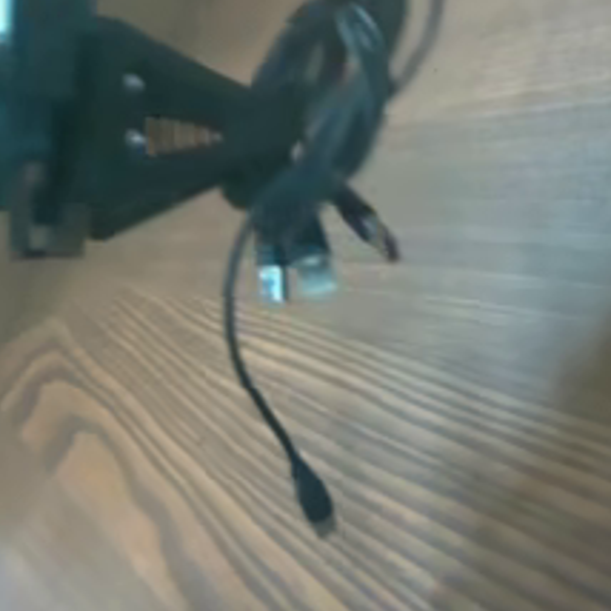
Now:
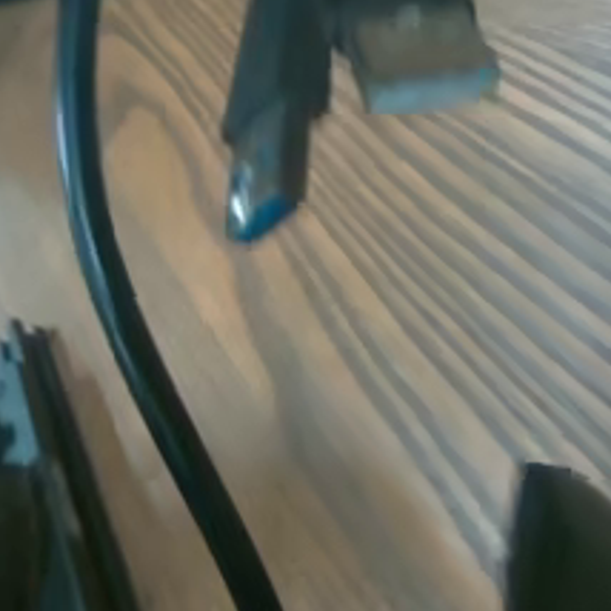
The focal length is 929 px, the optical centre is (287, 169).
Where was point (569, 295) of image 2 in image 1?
[354, 479]
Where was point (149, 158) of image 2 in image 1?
[92, 468]
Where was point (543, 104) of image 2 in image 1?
[337, 367]
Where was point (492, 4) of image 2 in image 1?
[308, 310]
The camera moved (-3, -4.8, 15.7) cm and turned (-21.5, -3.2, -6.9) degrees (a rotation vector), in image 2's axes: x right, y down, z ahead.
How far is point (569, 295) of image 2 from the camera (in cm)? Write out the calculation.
In image 1: (354, 479)
Lens distortion: small
Corrected for the turn = (354, 479) rotated by (21.5, 3.2, 6.9) degrees = (387, 129)
Disparity in x = 387 - 569 = -182 px
Pixels from centre = 387 - 287 = 100 px
Depth = (focal length * move right - pixels from centre * move ahead) / disparity = (929 * (-3) - 100 * 15.7) / (-182) = (-2787 - 1570) / (-182) = -4357 / (-182) = 23.9 cm
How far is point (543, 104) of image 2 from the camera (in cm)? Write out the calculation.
In image 1: (337, 367)
Lens distortion: small
Corrected for the turn = (337, 367) rotated by (21.5, 3.2, 6.9) degrees = (386, 23)
Disparity in x = 386 - 543 = -157 px
Pixels from centre = 386 - 287 = 99 px
Depth = (focal length * move right - pixels from centre * move ahead) / disparity = (929 * (-3) - 99 * 15.7) / (-157) = (-2787 - 1554.3) / (-157) = -4341.3 / (-157) = 27.7 cm
